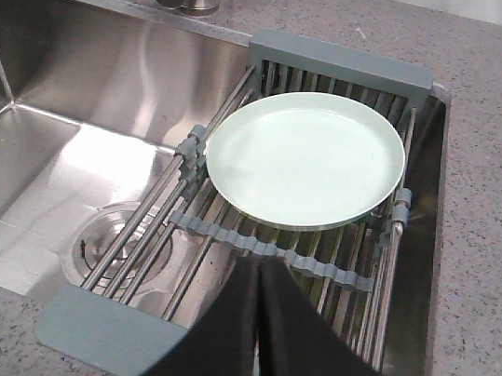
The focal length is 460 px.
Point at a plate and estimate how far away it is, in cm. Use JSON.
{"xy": [302, 161], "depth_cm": 43.0}
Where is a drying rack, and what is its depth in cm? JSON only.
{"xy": [310, 68], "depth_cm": 47.3}
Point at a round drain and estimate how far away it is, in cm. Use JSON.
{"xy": [101, 229], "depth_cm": 52.0}
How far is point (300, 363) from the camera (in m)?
0.071
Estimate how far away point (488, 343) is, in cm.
25.8
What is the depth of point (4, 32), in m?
0.585
